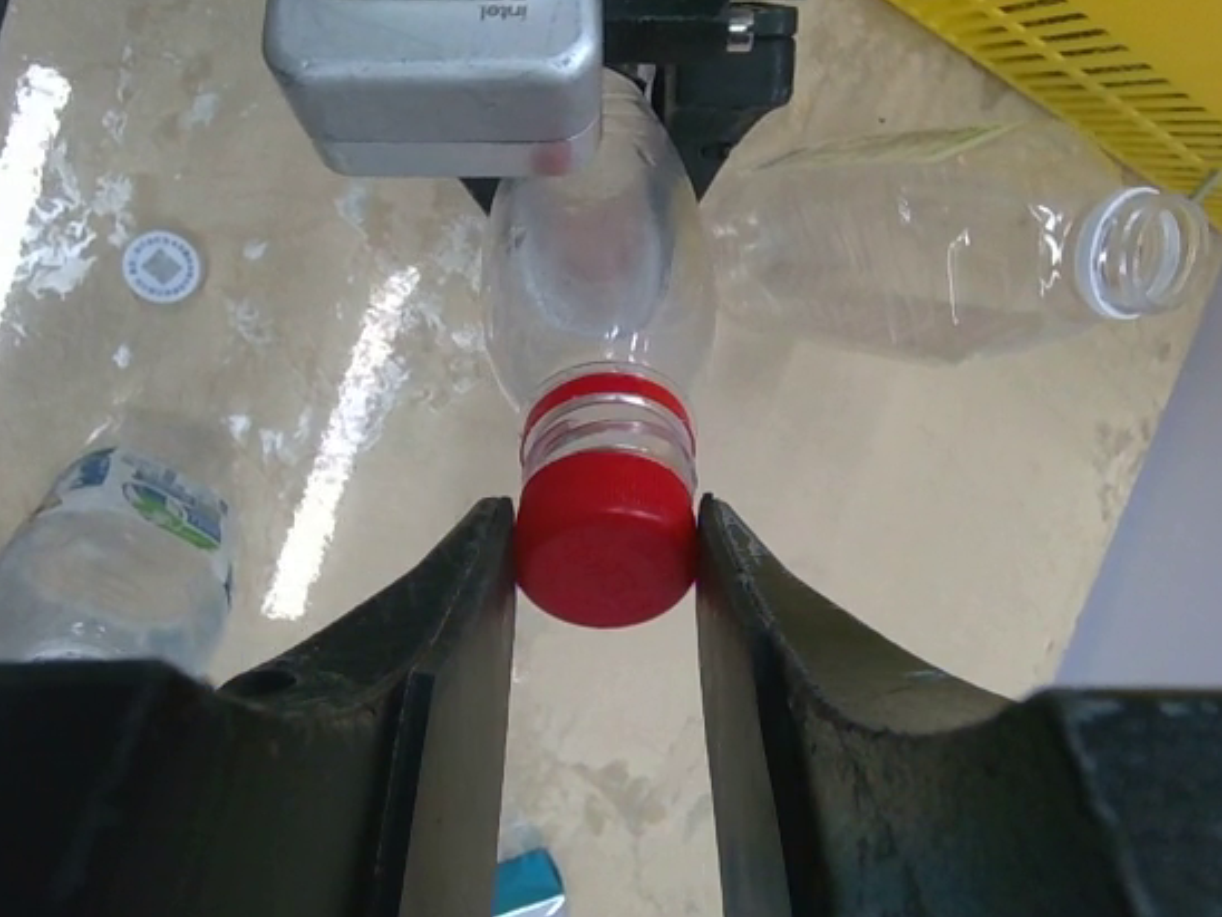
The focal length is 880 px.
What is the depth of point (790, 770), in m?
0.069
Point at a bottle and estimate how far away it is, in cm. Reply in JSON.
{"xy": [957, 244], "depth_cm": 29.9}
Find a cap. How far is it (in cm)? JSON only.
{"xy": [605, 538], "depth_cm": 13.6}
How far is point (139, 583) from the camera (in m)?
0.244
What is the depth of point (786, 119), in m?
0.457
